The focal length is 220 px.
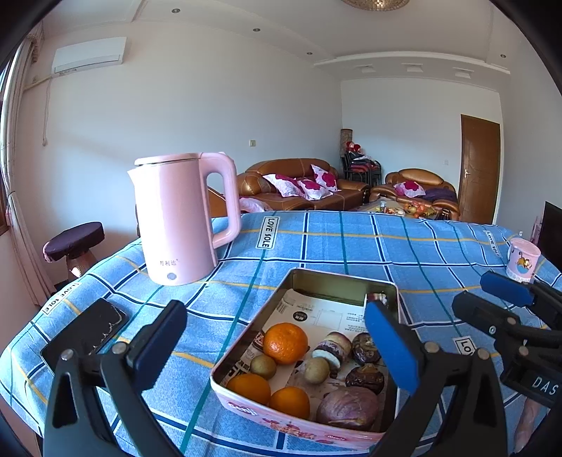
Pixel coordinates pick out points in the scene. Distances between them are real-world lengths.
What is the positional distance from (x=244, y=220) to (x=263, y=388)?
1.268 feet

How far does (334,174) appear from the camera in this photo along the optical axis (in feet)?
11.393

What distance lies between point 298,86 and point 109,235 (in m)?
3.406

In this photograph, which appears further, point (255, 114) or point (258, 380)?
point (255, 114)

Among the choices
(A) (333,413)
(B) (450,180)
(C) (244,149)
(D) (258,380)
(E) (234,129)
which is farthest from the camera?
(B) (450,180)

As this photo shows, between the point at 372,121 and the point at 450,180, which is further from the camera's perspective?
the point at 372,121

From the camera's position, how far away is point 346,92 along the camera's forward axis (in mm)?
3632

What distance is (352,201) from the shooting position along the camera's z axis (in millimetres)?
2872

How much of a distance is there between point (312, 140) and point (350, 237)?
11.416 ft

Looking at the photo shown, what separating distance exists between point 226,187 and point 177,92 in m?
2.223

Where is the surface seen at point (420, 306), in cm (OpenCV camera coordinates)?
(21.6, 9.8, 25.3)

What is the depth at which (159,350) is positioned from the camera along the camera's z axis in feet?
0.228

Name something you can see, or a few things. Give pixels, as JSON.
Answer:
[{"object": "pink tin", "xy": [299, 426]}]

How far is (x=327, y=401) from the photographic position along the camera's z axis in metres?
0.121

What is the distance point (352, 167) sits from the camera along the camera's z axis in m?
3.678

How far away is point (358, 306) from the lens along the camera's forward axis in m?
0.273

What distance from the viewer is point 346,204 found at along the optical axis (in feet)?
9.002

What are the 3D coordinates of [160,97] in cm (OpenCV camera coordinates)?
(-116.2, -145.1, 160.4)
